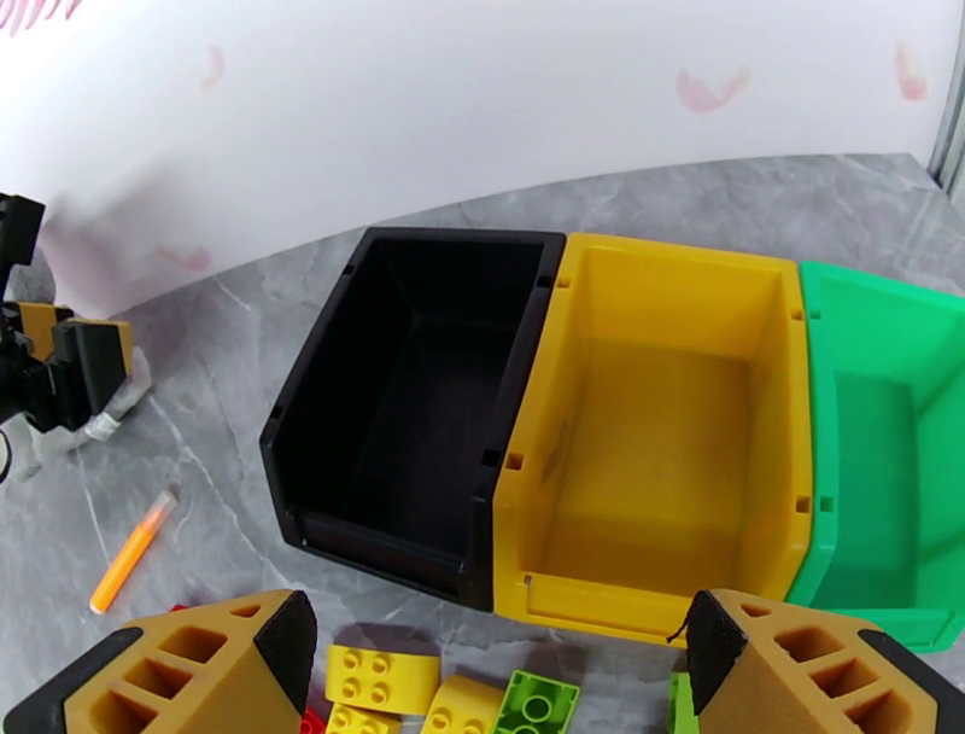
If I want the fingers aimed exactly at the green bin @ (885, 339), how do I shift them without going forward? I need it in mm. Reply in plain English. Shift 215 millimeters to the right and 1 millimeter up.
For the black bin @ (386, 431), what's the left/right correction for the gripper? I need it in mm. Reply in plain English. Probably 67 millimeters to the left.
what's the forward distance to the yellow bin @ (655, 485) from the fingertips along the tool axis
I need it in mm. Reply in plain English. That'd be 137 millimeters.
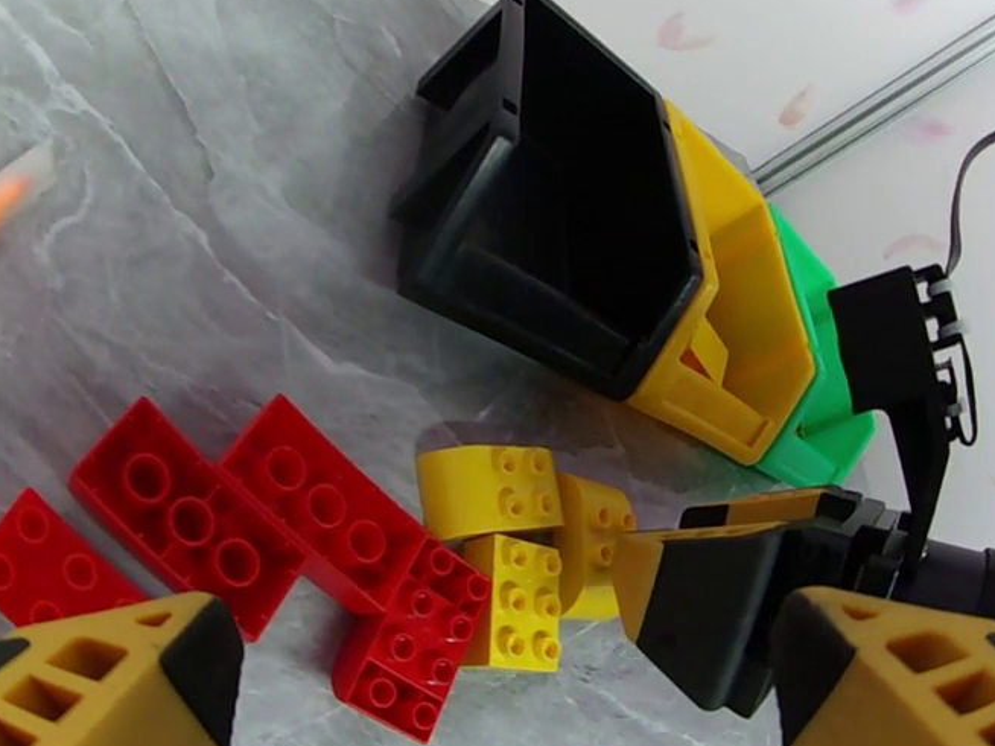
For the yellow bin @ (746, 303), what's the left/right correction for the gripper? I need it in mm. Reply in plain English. Probably 151 millimeters to the right.
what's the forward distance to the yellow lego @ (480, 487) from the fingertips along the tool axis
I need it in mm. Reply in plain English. That'd be 110 millimeters.
